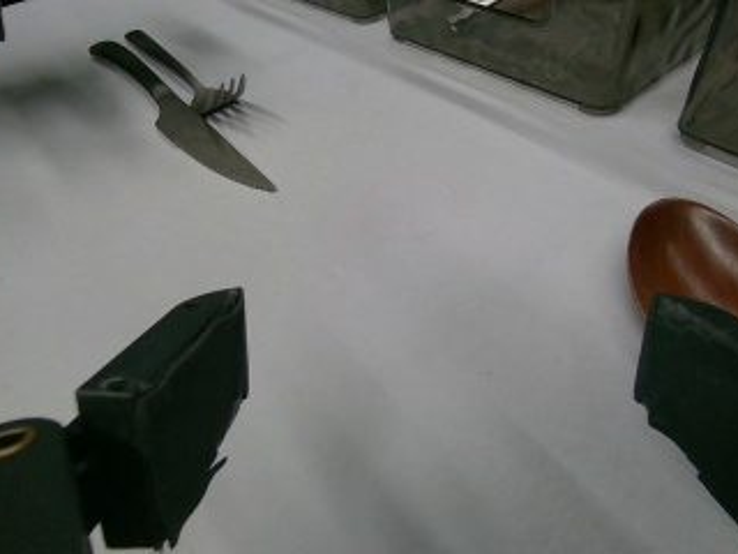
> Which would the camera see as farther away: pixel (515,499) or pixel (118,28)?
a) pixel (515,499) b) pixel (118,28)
b) pixel (118,28)
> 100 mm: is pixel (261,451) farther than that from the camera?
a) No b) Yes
b) Yes
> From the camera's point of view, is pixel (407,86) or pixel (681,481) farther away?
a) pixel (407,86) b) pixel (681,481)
a) pixel (407,86)
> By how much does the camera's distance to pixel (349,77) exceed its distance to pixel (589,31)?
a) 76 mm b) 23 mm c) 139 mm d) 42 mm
a) 76 mm
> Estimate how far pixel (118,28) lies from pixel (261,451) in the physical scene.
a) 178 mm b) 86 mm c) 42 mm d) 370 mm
d) 370 mm
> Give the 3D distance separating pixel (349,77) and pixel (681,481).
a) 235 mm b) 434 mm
a) 235 mm
